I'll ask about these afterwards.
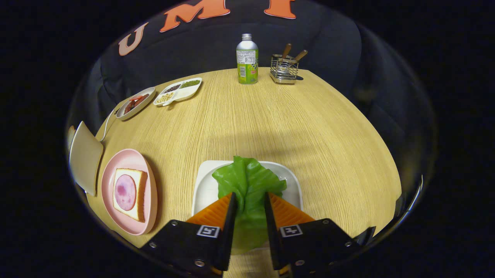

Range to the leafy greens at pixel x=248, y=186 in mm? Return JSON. {"result_mm": 139}
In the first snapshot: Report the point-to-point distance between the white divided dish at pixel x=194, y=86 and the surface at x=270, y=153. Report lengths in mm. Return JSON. {"result_mm": 334}
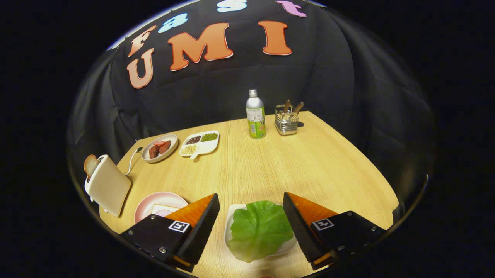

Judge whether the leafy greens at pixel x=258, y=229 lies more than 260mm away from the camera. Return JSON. {"result": false}
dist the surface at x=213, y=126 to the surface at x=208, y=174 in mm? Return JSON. {"result_mm": 355}
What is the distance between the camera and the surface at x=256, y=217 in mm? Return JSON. {"result_mm": 193}
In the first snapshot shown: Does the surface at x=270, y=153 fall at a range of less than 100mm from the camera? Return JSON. {"result": false}
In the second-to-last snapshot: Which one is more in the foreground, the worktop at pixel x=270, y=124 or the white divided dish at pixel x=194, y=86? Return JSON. {"result": "worktop"}
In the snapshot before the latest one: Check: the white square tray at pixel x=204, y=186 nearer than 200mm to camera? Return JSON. {"result": true}
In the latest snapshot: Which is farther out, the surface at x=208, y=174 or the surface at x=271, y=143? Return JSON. {"result": "surface at x=271, y=143"}
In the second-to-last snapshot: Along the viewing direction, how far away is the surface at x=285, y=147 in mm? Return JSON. {"result_mm": 200}
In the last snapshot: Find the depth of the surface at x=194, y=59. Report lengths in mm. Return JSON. {"result_mm": 474}
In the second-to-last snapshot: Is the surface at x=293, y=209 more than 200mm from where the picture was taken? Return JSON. {"result": false}
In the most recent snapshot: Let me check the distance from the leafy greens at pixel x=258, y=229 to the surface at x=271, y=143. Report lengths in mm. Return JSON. {"result_mm": 306}
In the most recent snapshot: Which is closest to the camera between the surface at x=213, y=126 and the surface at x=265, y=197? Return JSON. {"result": "surface at x=265, y=197"}
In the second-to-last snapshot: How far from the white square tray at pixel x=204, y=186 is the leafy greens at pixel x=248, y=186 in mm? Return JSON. {"result_mm": 65}
